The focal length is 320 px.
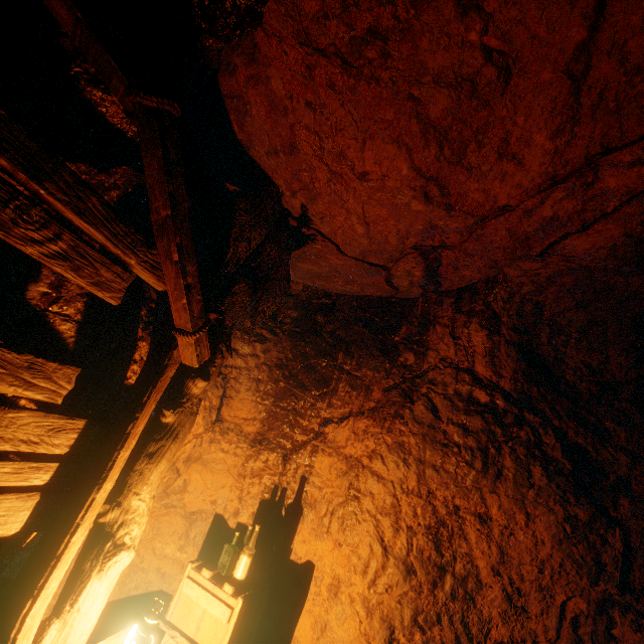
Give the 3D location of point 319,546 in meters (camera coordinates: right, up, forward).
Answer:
(-0.03, -2.46, 3.52)

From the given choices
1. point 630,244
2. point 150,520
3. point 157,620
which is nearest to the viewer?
point 157,620

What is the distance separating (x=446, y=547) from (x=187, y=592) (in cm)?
244

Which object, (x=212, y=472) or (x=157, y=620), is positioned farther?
(x=212, y=472)

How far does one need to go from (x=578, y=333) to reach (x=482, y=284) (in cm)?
113

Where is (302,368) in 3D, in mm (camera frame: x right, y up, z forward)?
(-277, -661, 4551)

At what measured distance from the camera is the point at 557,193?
214 centimetres

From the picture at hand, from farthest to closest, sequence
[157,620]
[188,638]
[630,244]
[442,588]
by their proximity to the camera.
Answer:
[442,588], [188,638], [630,244], [157,620]

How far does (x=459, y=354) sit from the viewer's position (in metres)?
3.60

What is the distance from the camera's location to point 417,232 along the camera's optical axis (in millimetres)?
3018

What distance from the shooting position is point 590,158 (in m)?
1.87

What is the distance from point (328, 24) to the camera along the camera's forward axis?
1.74 meters

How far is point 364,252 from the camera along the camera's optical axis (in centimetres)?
359

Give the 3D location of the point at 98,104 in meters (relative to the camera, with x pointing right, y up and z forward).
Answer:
(-1.37, 1.33, 1.97)

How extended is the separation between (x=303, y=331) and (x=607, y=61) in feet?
12.6

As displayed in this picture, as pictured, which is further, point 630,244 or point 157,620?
point 630,244

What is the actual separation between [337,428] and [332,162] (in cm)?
298

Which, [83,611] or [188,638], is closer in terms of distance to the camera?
[83,611]

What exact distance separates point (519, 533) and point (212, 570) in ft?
9.59

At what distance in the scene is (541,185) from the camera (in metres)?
2.14

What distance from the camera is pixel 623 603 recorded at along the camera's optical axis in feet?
9.23

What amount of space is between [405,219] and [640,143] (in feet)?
4.96

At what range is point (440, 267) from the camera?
11.3 ft
